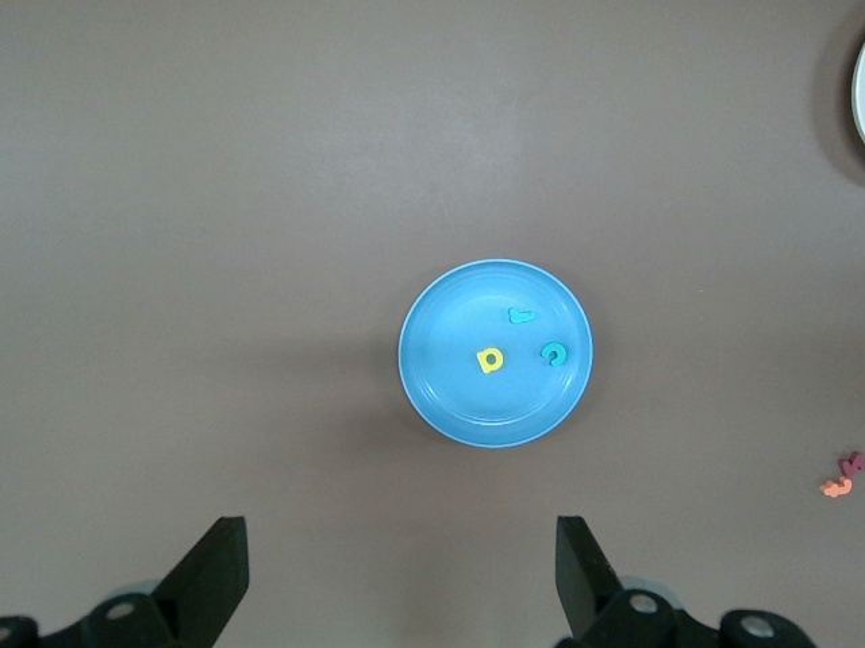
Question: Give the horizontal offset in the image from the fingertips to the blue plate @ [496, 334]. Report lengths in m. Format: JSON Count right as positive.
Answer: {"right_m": 0.072}

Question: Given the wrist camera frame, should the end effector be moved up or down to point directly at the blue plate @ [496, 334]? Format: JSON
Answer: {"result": "up"}

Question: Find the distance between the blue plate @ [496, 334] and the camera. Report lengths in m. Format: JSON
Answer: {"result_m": 0.549}

